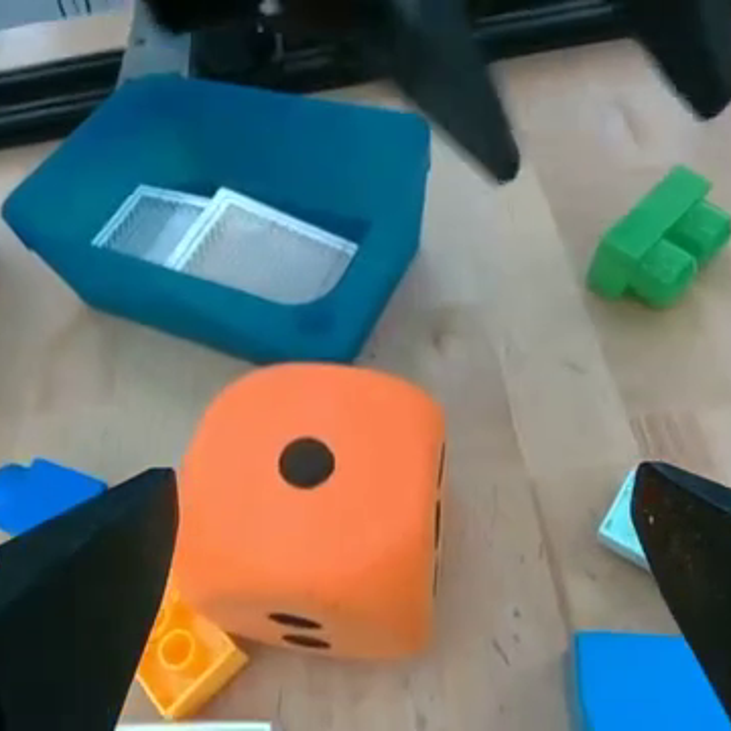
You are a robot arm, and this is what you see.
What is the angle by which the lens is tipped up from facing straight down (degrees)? 35
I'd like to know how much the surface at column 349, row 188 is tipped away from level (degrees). 82
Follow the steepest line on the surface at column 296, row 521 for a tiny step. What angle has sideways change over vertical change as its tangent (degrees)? 89
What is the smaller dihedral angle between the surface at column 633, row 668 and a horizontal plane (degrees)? 1
